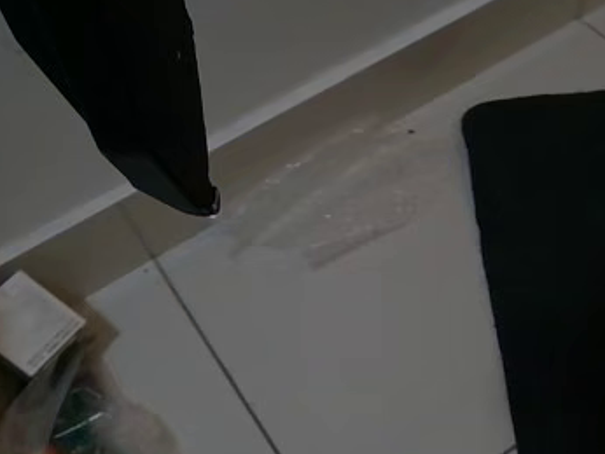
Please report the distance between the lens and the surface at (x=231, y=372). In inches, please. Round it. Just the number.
27
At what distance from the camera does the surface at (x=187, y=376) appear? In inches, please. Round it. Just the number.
27
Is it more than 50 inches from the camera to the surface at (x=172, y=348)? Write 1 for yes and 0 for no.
0
